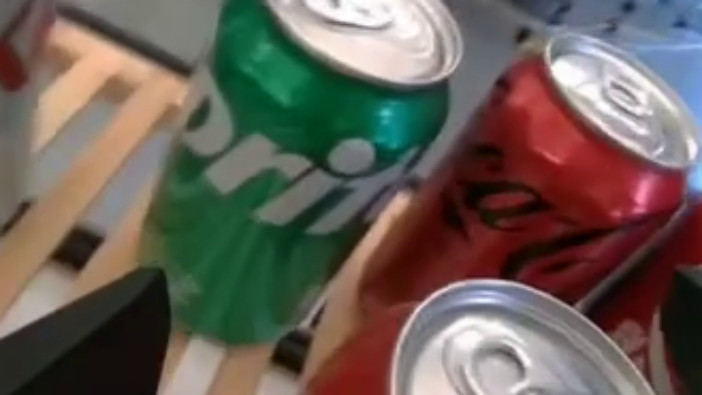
point (630, 120) depth: 7 inches
measured depth of point (440, 109): 7 inches
point (589, 139) z-depth: 7 inches
